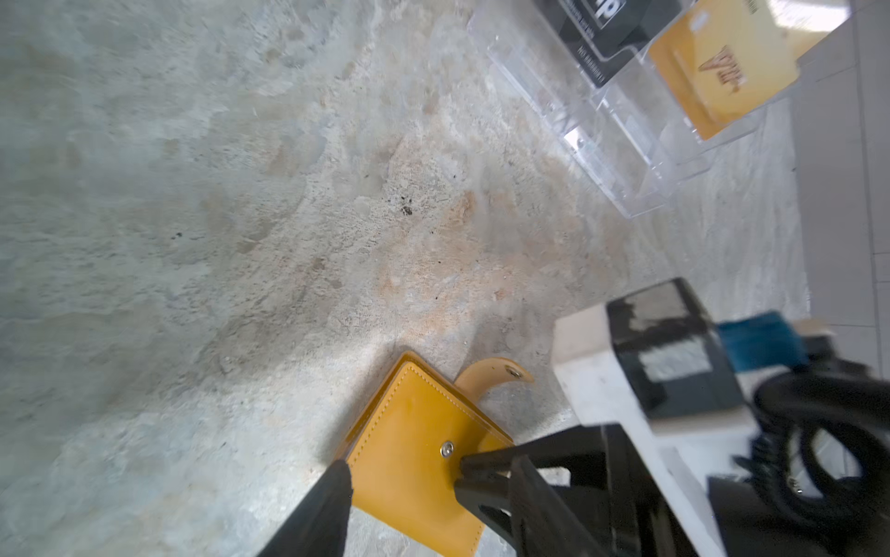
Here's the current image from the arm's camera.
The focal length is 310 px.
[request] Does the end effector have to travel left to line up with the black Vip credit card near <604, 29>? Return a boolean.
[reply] false
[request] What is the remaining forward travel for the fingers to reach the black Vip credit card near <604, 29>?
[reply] roughly 0.168 m
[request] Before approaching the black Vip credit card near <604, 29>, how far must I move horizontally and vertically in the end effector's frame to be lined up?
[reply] right 0.102 m; up 0.135 m
